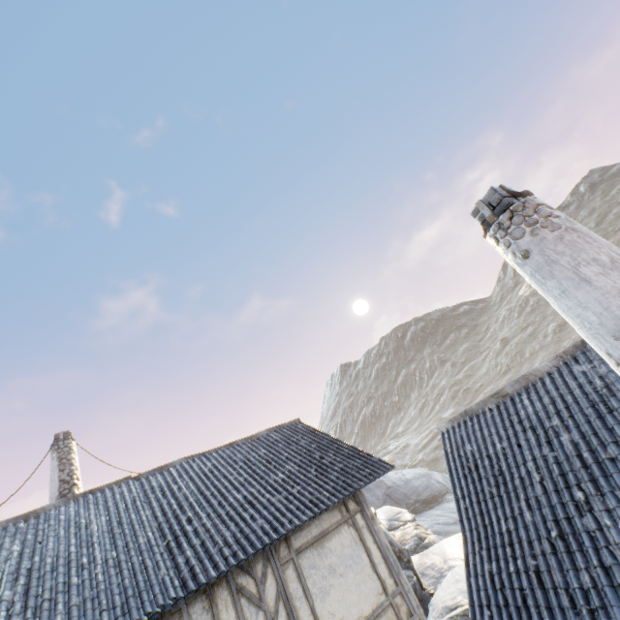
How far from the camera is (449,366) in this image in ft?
257

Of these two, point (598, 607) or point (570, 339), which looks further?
point (570, 339)

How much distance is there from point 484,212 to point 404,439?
2685 inches

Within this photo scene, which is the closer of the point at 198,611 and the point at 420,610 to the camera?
the point at 198,611

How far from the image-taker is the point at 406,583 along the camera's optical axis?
7496 millimetres

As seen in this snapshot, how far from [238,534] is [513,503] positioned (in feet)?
17.8

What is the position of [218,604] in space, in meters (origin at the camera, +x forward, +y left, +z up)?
(5.80, 1.71, -5.51)

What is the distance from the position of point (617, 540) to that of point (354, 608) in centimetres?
523

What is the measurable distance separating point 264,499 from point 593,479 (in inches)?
257

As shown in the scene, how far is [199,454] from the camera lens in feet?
32.6

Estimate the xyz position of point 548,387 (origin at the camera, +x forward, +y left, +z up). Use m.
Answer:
(6.06, -4.67, -1.53)

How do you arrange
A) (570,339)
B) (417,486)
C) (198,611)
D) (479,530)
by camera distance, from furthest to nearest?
(570,339) → (417,486) → (479,530) → (198,611)

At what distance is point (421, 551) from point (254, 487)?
16.7m

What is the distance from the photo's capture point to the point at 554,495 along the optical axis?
16.8 feet

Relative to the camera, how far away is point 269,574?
6.43 m

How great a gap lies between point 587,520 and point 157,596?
690 centimetres

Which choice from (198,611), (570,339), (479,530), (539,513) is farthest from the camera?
(570,339)

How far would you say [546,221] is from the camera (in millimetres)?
3621

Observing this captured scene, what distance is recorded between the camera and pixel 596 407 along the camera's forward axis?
204 inches

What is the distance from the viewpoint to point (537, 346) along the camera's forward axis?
5169 cm

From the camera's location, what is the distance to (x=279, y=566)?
21.5 feet

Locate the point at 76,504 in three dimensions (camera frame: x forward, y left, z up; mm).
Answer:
(7809, 5893, -4893)
